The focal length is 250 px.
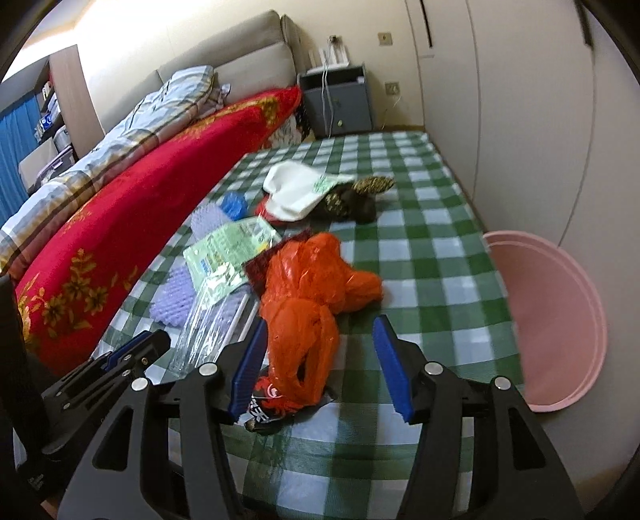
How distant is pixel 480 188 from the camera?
0.613m

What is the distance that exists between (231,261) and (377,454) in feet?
0.768

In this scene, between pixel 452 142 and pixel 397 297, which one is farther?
pixel 452 142

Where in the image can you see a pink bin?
(560, 320)

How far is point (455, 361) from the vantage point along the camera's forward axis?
15.5cm

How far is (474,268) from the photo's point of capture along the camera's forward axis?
209mm

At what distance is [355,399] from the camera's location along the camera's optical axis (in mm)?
156

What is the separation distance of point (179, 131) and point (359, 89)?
0.837 metres

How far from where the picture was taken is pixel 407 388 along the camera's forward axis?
0.070m

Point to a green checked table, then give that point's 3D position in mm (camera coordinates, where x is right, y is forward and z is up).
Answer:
(432,256), at (117, 235, 7)

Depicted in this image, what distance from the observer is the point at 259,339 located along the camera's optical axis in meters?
0.103

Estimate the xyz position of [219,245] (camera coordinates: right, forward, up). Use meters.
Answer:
(-0.121, 0.278, 0.021)

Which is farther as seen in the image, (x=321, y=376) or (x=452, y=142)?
(x=452, y=142)

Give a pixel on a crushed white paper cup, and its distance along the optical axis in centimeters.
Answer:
(296,192), 30.2 centimeters

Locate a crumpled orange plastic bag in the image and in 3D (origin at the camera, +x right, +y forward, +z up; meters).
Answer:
[308, 303], at (-0.007, 0.158, -0.026)

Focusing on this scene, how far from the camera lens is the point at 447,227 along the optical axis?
26.0cm

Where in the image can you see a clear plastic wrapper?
(199, 327)

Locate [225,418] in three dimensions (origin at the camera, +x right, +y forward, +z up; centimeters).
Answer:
(-3.0, 6.3, -5.0)

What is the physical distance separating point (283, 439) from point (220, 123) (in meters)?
0.758

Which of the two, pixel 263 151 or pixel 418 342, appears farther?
pixel 263 151

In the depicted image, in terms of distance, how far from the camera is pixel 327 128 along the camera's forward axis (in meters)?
1.125

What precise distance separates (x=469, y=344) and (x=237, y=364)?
6.76 inches
